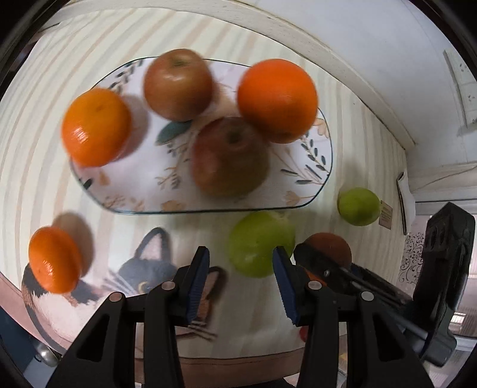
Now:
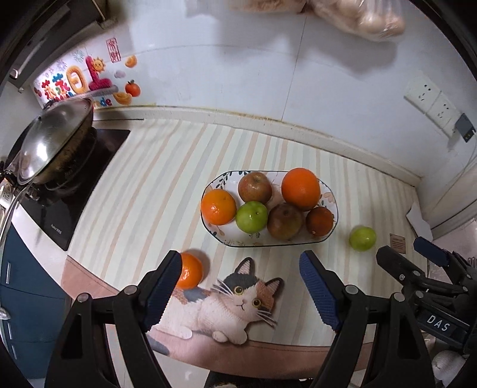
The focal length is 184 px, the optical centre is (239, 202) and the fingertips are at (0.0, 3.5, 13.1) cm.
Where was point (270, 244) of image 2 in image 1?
[200, 209]
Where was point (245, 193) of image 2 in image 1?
[152, 90]
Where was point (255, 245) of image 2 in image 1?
[168, 210]
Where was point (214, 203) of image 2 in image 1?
[79, 121]
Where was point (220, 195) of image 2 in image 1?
[94, 102]
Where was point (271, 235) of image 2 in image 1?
[199, 187]
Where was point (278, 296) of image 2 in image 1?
[217, 297]
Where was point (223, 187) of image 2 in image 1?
[122, 88]
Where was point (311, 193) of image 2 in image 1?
[302, 105]
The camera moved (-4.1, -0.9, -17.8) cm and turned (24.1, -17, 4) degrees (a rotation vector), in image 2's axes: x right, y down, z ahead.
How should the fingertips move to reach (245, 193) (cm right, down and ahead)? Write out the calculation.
In image 1: (152, 90)
Lens distortion: too large to triangulate
Depth ≈ 31.9 cm
Right of the camera = (x − centre x) × depth / focal length = (245 − 239) × 31.9 / 184 = 1.0 cm
Down from the camera = (y − centre y) × depth / focal length = (193 − 202) × 31.9 / 184 = -1.6 cm
Offset = (right, down, depth) − fingertips = (1.0, -1.6, 31.9) − (0.0, 3.5, 13.1) = (1.0, -5.1, 18.8) cm
Would closing now pinch that exact spot? no
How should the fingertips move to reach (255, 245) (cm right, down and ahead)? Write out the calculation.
In image 1: (168, 210)
Lens distortion: small
Without the rotation = (168, 210) rotated by (-24.1, 17, -4) degrees = (225, 294)
Parallax in y = 294 − 245 = 49 px
Pixels from centre = 294 − 202 = 92 px
Depth = (focal length × move down − pixels from centre × move ahead) / parallax = (184 × (-0.9) − 92 × (-17.8)) / 49 = (-165.6 − (-1637.6)) / 49 = 1472 / 49 = 30.0 cm
Right of the camera ≈ 2.6 cm
Down from the camera ≈ 7.2 cm
Offset = (right, down, depth) − fingertips = (2.6, 7.2, 30.0) − (0.0, 3.5, 13.1) = (2.6, 3.7, 16.9) cm
Would closing now pinch that exact spot? no
